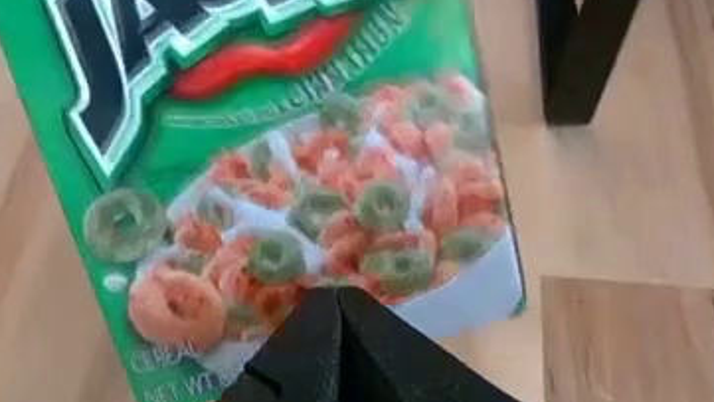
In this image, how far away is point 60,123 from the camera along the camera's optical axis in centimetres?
11.0

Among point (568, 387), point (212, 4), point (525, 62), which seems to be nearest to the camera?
point (212, 4)

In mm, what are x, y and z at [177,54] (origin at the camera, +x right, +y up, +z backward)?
(-31, 25, -108)

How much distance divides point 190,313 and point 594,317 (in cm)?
8.8

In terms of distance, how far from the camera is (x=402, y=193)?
11.8 cm

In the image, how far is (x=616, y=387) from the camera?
0.139 metres

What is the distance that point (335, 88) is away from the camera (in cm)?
11.3

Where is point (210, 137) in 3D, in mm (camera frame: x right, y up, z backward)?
(-26, 11, -113)

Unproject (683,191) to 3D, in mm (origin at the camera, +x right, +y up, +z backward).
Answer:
(77, 2, -163)

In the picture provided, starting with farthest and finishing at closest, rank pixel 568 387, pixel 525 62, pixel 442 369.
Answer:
pixel 525 62
pixel 568 387
pixel 442 369

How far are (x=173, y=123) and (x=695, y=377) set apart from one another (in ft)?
0.383

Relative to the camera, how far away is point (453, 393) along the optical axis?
70 millimetres

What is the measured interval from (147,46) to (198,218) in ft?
0.105

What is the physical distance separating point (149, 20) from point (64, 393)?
0.090 m

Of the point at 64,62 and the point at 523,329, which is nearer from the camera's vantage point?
the point at 64,62

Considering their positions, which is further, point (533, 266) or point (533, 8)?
point (533, 8)

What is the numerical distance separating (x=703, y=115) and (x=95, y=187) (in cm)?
15.0

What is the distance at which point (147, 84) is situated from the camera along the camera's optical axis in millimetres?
109

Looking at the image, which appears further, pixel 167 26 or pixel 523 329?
pixel 523 329

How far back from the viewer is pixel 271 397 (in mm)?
66

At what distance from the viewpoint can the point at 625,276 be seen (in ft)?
0.500

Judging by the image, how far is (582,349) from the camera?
14.4 cm

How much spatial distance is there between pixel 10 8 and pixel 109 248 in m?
0.046
